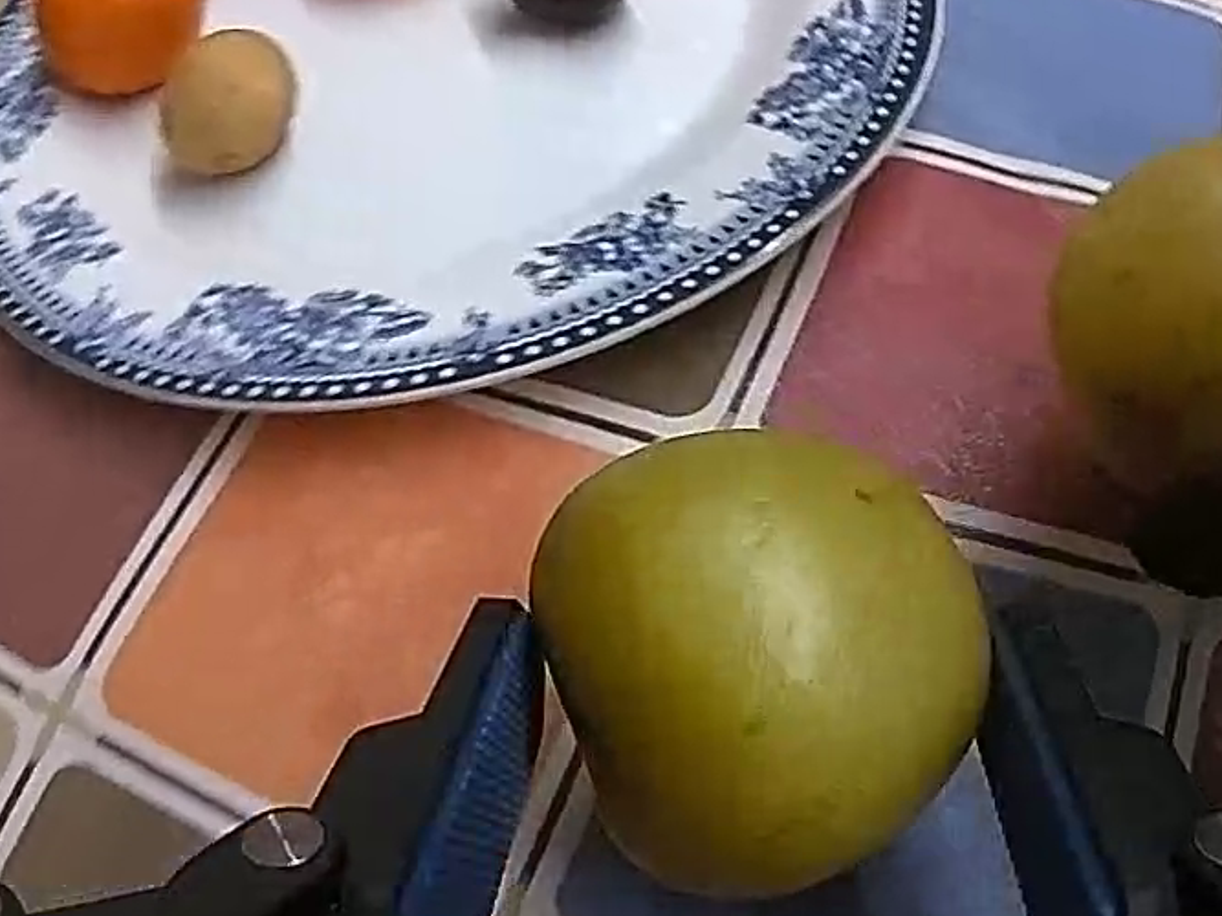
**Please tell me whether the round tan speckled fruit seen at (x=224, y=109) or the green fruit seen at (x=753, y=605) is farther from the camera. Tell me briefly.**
Looks like the round tan speckled fruit.

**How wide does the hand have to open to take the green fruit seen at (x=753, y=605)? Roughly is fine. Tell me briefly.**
Roughly 4 cm.

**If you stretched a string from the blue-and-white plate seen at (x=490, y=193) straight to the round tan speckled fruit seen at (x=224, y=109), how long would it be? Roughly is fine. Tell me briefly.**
Close to 5 cm.

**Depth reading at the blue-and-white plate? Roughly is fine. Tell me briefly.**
The camera is 20 cm from the blue-and-white plate.

